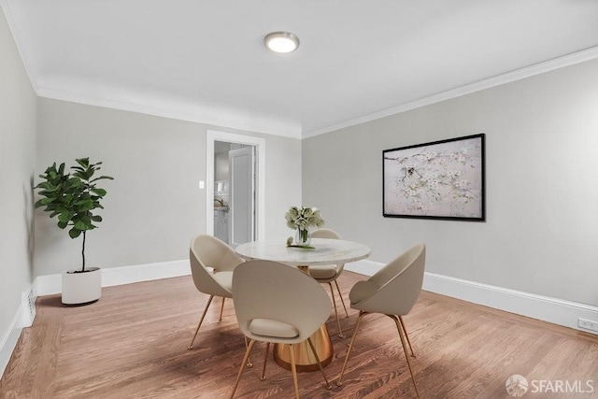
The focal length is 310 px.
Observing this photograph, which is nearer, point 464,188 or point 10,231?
point 10,231

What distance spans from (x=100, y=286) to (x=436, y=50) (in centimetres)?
413

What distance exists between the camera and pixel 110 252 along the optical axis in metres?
3.89

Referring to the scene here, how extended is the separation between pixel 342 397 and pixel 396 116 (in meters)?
3.51

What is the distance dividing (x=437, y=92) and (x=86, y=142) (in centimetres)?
430

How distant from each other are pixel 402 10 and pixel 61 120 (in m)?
3.84

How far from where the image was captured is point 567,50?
8.79 feet

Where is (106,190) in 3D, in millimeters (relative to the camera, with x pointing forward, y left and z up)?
(3875, 2417, 118)

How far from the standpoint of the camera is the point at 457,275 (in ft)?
11.6

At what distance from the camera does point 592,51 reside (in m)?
2.62

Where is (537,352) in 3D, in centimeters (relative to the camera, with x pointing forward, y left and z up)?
(226, -175, -112)

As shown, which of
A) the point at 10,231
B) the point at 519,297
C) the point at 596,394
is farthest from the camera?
the point at 519,297

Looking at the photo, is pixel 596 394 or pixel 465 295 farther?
pixel 465 295

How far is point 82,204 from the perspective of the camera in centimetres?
318

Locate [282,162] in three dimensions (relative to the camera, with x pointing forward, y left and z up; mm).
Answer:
(5520, 293, 670)

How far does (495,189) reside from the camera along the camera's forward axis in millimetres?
3215

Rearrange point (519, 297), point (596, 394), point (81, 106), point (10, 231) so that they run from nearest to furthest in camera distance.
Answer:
point (596, 394), point (10, 231), point (519, 297), point (81, 106)

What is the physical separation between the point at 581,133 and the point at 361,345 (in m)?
2.64

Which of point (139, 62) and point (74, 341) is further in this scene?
point (139, 62)

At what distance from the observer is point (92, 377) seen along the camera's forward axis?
75.2 inches

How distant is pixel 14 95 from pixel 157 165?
1.89m

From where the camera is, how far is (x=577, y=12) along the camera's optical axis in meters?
2.18

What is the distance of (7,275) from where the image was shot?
223 cm
